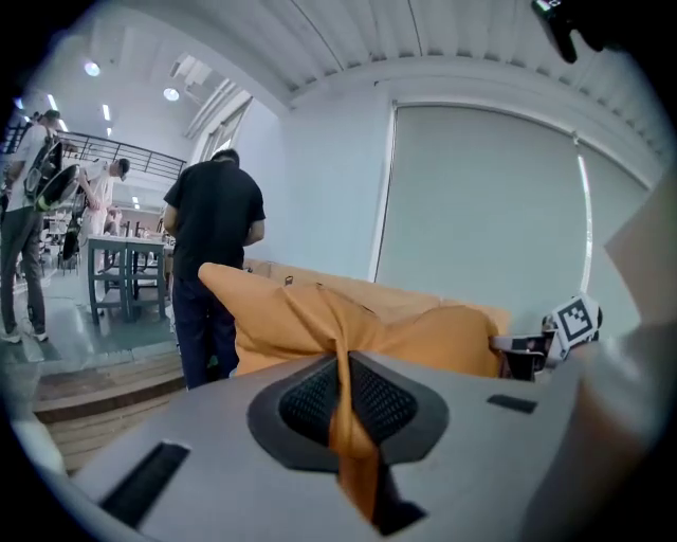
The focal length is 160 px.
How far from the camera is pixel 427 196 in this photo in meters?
0.94

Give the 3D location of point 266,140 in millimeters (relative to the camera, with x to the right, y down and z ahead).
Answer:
(-865, -1528, 1450)

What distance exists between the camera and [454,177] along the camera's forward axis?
855 millimetres

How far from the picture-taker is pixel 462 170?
0.82 metres

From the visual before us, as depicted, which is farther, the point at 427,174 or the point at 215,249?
the point at 427,174

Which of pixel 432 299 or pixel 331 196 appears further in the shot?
pixel 331 196

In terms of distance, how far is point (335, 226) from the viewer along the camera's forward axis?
104.6 cm

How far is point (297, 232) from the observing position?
1186 millimetres

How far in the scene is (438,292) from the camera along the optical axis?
923mm

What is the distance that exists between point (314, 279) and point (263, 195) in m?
1.04

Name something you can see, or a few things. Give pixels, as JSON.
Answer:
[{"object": "pillow", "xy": [348, 324]}]

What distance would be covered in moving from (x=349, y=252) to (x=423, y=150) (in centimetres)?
94.9

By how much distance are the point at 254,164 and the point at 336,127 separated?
106.8cm

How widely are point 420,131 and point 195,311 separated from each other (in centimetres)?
189.2

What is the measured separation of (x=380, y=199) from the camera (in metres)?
0.98

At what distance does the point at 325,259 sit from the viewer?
1.08 m

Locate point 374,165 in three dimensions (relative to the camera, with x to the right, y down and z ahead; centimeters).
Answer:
(22.8, -69.5, 92.6)

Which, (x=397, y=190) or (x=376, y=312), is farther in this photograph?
(x=397, y=190)
